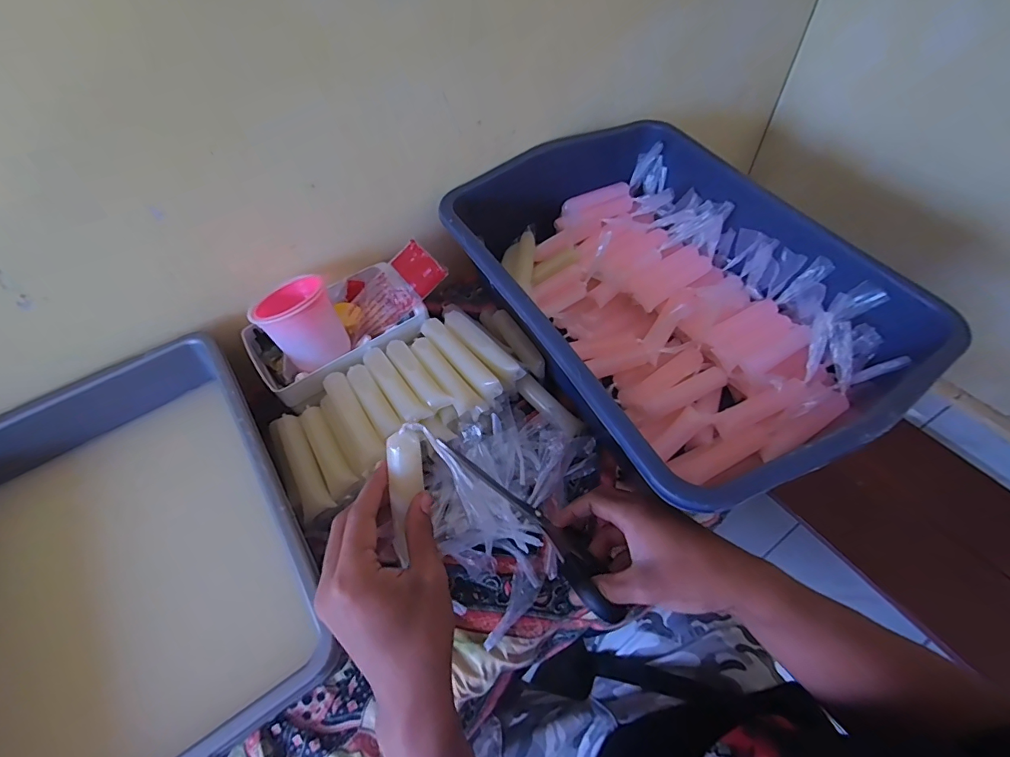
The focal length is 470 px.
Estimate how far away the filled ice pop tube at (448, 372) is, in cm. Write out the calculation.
Endpoints: (412, 343), (473, 410)
Actual size ~ 10.2 cm
Size in the image = sqrt((473 - 412)**2 + (410 - 343)**2) = 91 px
Distance = focal length * actual size / size in the image = 470 * 10.2 / 91 = 52.7 cm
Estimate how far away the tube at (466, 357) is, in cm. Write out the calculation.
Endpoints: (425, 322), (497, 396)
Actual size ~ 11.8 cm
Size in the image = sqrt((497 - 425)**2 + (396 - 322)**2) = 103 px
Distance = focal length * actual size / size in the image = 470 * 11.8 / 103 = 53.8 cm
